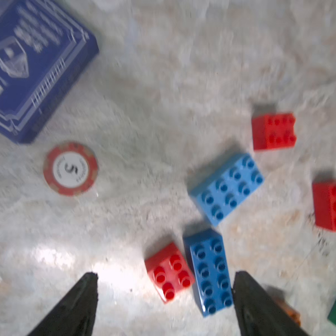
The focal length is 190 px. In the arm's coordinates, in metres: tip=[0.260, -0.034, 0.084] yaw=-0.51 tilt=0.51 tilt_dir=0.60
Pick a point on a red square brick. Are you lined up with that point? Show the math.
Red square brick: pixel (169, 272)
Going straight down, the gripper lands at: (144, 229)
Error right in the image ≈ 0.017 m
Error up in the image ≈ -0.029 m
Image right, in the arm's axes = (cos(yaw), sin(yaw)) = (cos(-0.51), sin(-0.51)) = (0.873, -0.488)
Image up, in the arm's axes = (-sin(yaw), cos(yaw)) = (0.488, 0.873)
Move = error right × image right + error up × image up = 0.017 × (0.873, -0.488) + (-0.029) × (0.488, 0.873) = (0.001, -0.034) m
New position = tip + move = (0.260, -0.034) + (0.001, -0.034) = (0.261, -0.068) m
Distance to move = √(0.001² + (-0.034)²) = 0.034 m
Lined up (within 0.02 m)? 0.034 ≥ 0.02, so no
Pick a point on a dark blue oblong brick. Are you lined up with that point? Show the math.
Dark blue oblong brick: pixel (211, 271)
Going straight down, the gripper lands at: (144, 229)
Error right in the image ≈ 0.058 m
Error up in the image ≈ -0.035 m
Image right, in the arm's axes = (cos(yaw), sin(yaw)) = (cos(-0.51), sin(-0.51)) = (0.873, -0.488)
Image up, in the arm's axes = (-sin(yaw), cos(yaw)) = (0.488, 0.873)
Move = error right × image right + error up × image up = 0.058 × (0.873, -0.488) + (-0.035) × (0.488, 0.873) = (0.034, -0.059) m
New position = tip + move = (0.260, -0.034) + (0.034, -0.059) = (0.294, -0.093) m
Distance to move = √(0.034² + (-0.059)²) = 0.068 m
Lined up (within 0.02 m)? 0.068 ≥ 0.02, so no
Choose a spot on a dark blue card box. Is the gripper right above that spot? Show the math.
Dark blue card box: pixel (13, 66)
Going straight down, the gripper lands at: (144, 229)
Error right in the image ≈ -0.089 m
Error up in the image ≈ 0.115 m
Image right, in the arm's axes = (cos(yaw), sin(yaw)) = (cos(-0.51), sin(-0.51)) = (0.873, -0.488)
Image up, in the arm's axes = (-sin(yaw), cos(yaw)) = (0.488, 0.873)
Move = error right × image right + error up × image up = -0.089 × (0.873, -0.488) + 0.115 × (0.488, 0.873) = (-0.022, 0.144) m
New position = tip + move = (0.260, -0.034) + (-0.022, 0.144) = (0.238, 0.110) m
Distance to move = √((-0.022)² + 0.144²) = 0.146 m
Lined up (within 0.02 m)? 0.146 ≥ 0.02, so no
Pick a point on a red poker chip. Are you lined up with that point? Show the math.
Red poker chip: pixel (71, 168)
Going straight down, the gripper lands at: (144, 229)
Error right in the image ≈ -0.060 m
Error up in the image ≈ 0.052 m
Image right, in the arm's axes = (cos(yaw), sin(yaw)) = (cos(-0.51), sin(-0.51)) = (0.873, -0.488)
Image up, in the arm's axes = (-sin(yaw), cos(yaw)) = (0.488, 0.873)
Move = error right × image right + error up × image up = -0.060 × (0.873, -0.488) + 0.052 × (0.488, 0.873) = (-0.027, 0.075) m
New position = tip + move = (0.260, -0.034) + (-0.027, 0.075) = (0.233, 0.041) m
Distance to move = √((-0.027)² + 0.075²) = 0.080 m
Lined up (within 0.02 m)? 0.080 ≥ 0.02, so no
